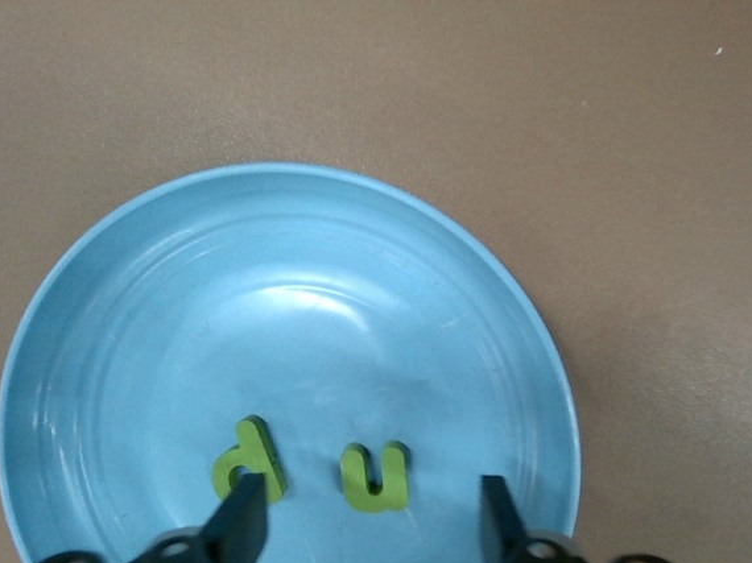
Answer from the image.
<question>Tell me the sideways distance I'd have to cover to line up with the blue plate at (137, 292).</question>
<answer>Left by 85 mm.</answer>
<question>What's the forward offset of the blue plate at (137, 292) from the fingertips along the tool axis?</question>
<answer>~24 mm.</answer>
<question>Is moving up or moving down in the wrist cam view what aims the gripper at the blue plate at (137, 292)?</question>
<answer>Up.</answer>
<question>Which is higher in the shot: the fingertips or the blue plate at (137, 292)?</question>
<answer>The blue plate at (137, 292).</answer>
